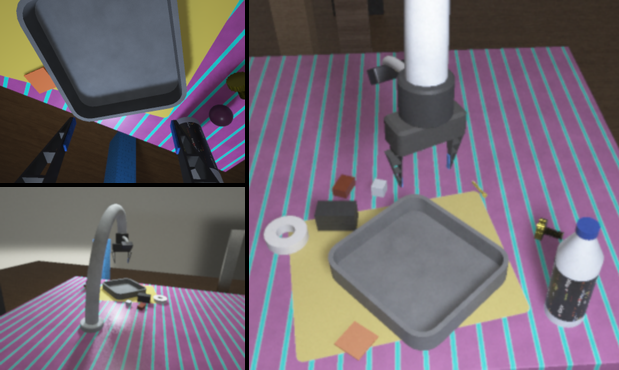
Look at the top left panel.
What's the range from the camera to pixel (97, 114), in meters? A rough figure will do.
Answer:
approx. 0.35 m
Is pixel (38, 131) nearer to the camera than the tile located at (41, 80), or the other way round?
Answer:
the tile located at (41, 80)
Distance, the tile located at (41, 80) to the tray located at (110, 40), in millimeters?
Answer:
approx. 159 mm
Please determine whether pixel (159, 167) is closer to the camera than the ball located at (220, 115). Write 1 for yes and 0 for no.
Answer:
0
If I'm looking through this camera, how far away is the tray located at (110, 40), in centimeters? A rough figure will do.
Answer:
approx. 29 cm
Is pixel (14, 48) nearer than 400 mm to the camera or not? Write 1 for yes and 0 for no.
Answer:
1
